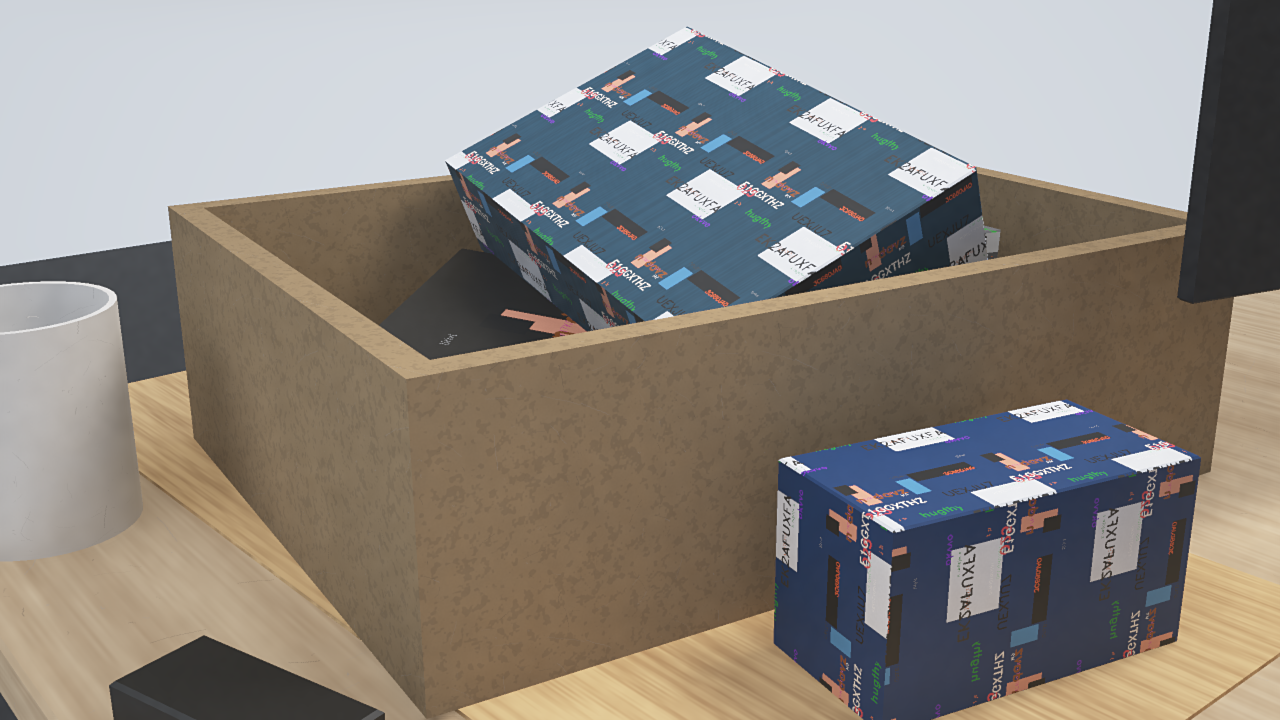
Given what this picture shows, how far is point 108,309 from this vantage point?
58.7cm

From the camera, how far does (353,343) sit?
46.5 centimetres

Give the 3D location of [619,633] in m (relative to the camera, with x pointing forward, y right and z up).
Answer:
(0.498, -0.007, -0.098)

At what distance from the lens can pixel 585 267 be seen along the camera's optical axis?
1.954 feet

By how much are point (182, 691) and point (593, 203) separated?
0.285 meters

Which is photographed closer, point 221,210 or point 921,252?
point 921,252

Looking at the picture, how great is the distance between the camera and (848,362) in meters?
0.521

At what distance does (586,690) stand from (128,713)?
15.0 cm

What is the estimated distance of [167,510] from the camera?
62.9 cm

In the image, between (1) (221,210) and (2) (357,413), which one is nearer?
(2) (357,413)

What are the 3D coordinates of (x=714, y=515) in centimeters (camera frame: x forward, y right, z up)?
(50.7, 2.7, -5.7)

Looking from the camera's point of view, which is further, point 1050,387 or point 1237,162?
point 1050,387

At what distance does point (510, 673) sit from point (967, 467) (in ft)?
0.564

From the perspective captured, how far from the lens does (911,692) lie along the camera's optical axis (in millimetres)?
454

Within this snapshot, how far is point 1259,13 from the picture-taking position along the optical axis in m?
0.510

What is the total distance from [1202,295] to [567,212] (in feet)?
0.887

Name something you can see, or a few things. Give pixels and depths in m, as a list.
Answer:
- mug (63, 421): 0.573 m

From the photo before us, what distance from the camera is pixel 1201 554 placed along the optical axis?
582 millimetres
